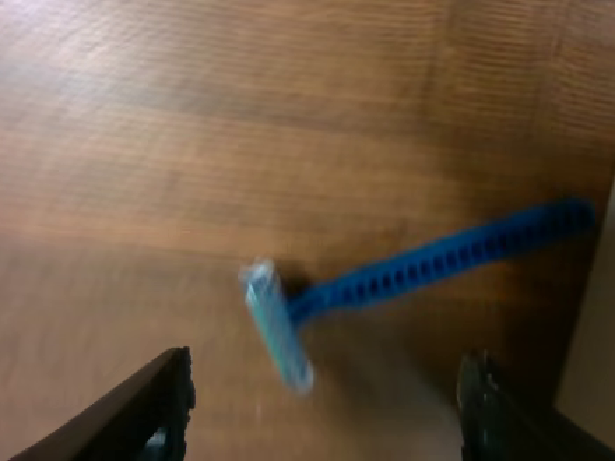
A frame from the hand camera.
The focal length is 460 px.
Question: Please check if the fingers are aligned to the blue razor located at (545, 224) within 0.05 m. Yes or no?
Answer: No

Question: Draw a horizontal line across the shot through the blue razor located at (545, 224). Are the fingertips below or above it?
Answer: The fingertips appear below the blue razor located at (545, 224) in the shot.

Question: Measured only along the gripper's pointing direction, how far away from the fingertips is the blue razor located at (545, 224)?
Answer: 6.6 cm ahead.

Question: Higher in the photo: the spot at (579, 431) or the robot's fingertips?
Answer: The robot's fingertips are higher in the photo.

